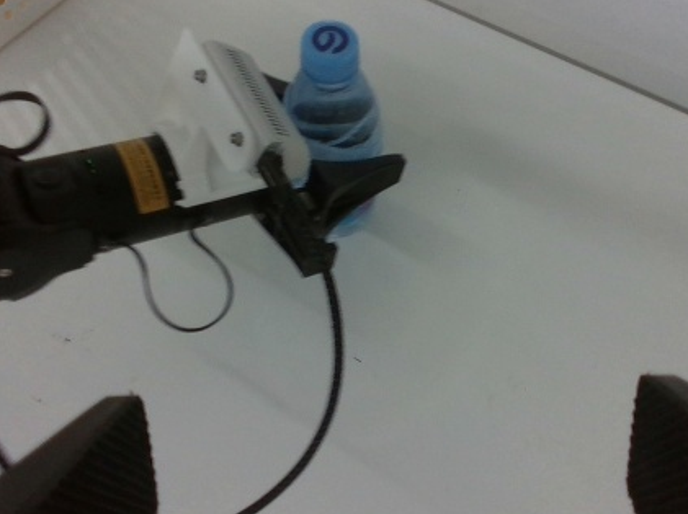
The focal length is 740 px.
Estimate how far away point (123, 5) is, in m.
0.63
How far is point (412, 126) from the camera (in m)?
0.57
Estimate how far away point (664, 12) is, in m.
0.58
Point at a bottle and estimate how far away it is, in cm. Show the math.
Location: (329, 98)
Opposite edges: (308, 28), (348, 164)
Size in pixels = √((348 - 308)² + (164 - 28)²) = 142 px
Physical size ≈ 8.2 cm
Depth = focal length · physical size / size in pixels = 740 · 8.2 / 142 = 42.7 cm
